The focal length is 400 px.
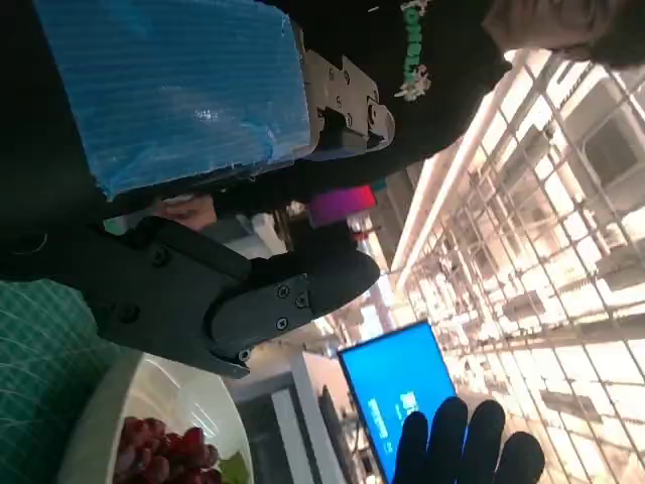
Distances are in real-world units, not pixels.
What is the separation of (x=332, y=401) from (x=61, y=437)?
4.495 ft

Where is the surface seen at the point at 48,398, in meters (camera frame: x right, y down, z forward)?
(-0.183, 0.104, 0.263)

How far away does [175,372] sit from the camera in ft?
1.28

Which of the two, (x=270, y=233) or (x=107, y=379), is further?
(x=270, y=233)

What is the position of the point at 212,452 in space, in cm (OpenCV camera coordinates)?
(-9.1, 17.3, 32.7)

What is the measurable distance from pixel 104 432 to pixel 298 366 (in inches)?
46.37

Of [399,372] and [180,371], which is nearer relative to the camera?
[180,371]

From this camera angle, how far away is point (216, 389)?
16.65 inches

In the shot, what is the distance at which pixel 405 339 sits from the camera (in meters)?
1.47

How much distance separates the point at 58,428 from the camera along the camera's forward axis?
263mm

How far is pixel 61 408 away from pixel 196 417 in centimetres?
16.9

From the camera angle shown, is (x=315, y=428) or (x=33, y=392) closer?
(x=33, y=392)

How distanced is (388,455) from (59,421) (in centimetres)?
133.7

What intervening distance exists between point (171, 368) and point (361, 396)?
117.2 cm

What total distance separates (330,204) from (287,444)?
126.9 cm

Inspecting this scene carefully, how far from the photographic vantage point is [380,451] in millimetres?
1382

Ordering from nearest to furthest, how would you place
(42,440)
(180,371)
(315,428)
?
(42,440) → (180,371) → (315,428)

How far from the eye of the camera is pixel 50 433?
0.839ft

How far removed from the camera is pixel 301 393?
1341mm

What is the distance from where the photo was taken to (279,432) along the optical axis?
1.33 metres

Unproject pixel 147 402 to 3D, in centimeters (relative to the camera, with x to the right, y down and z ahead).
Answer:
(-15.9, 14.5, 36.0)

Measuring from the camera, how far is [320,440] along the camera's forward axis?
1.29 m

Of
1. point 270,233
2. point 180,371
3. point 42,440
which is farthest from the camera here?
point 270,233
